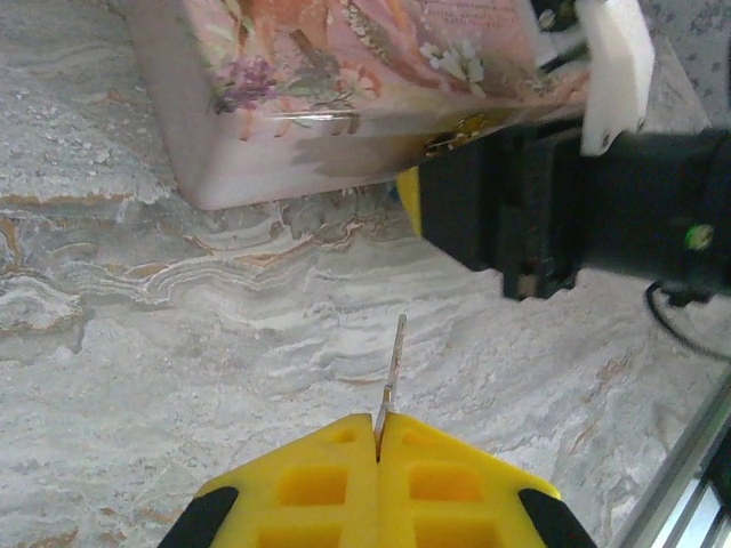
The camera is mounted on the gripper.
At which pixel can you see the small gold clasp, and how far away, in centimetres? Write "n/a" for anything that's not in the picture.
[455, 135], 21.9 centimetres

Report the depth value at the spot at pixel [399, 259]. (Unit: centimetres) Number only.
26.8

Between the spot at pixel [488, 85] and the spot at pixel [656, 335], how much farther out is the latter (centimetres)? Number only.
17.4

